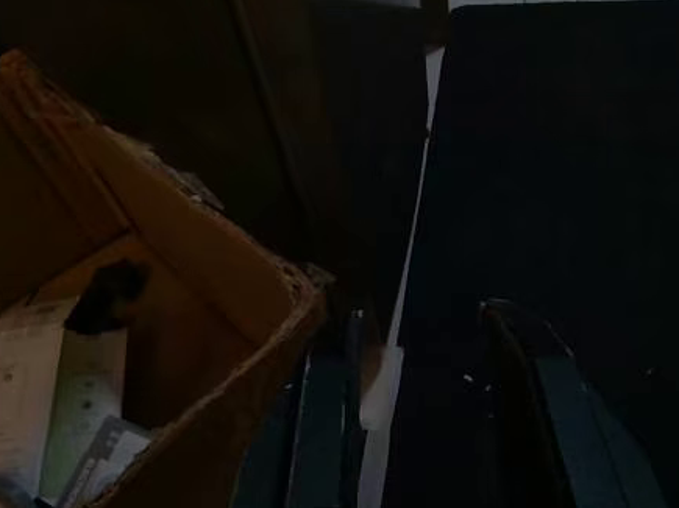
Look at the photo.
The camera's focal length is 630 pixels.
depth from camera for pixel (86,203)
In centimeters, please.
52.0cm.
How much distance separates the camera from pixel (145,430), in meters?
0.409m.
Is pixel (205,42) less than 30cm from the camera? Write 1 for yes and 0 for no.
0
